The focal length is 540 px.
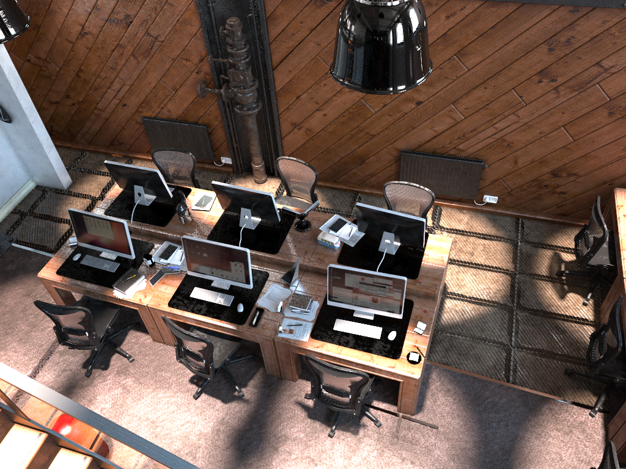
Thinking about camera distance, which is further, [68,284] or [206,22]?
[206,22]

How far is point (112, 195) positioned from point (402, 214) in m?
3.60

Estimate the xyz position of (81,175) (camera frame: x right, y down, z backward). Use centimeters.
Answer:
(-349, -89, -815)

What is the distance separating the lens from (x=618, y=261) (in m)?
5.57

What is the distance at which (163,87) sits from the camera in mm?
7245

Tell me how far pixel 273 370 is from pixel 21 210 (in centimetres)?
464

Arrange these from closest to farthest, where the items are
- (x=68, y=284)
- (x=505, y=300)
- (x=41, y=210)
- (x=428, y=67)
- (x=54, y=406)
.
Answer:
(x=428, y=67) → (x=54, y=406) → (x=68, y=284) → (x=505, y=300) → (x=41, y=210)

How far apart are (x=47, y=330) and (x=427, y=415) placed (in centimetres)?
429

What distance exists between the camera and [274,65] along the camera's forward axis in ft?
21.3

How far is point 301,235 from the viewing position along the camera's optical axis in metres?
5.96

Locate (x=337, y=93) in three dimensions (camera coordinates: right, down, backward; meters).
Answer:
(0.30, -1.70, -6.51)

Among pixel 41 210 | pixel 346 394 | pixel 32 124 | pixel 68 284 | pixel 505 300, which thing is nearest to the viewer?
pixel 346 394

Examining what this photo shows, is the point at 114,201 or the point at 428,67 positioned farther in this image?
the point at 114,201

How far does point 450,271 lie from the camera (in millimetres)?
6426

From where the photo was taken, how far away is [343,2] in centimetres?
570

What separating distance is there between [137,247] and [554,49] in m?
4.81

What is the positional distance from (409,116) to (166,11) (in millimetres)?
3134

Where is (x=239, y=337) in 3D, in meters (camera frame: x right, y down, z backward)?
(-0.71, 1.00, -5.25)

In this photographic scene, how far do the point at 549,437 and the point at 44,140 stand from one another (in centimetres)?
705

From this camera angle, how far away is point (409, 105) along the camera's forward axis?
6.33 meters

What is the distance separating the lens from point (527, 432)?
5.02m

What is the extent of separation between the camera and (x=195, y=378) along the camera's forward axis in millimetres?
5631

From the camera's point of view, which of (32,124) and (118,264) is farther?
(32,124)
